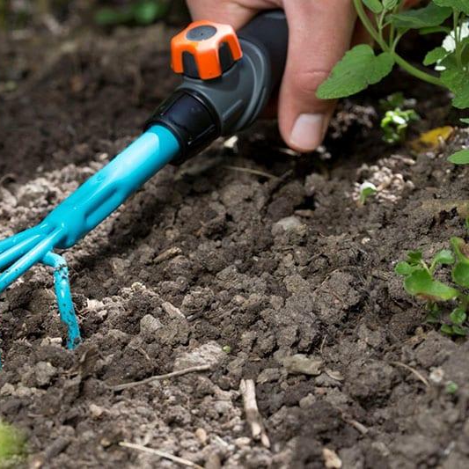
How far is the orange plastic cap seen at [204, 50] away from pixel [206, 252], in cm? I get 9.5 cm.
Need depth of the orange plastic cap from the camera. Report lengths in cm. Depth: 57.1 cm.
What's the camera's distance to the dry twig seen at [161, 377], in cm? The depth is 50.0 cm.
Between pixel [431, 379] and pixel [206, 252], which is nearer the lens? The closer one is pixel [431, 379].
Tell me the distance from the camera to the green leaf seen at [355, 72]. Report lengths in cm. Depth: 56.3 cm.
Where along the depth axis is pixel [348, 153], counting from the camera, in cm? 63.5 cm from the camera.
what is distance between the dry twig seen at [161, 377] and pixel [164, 186]
Report lengths in cm. About 14.4 cm.
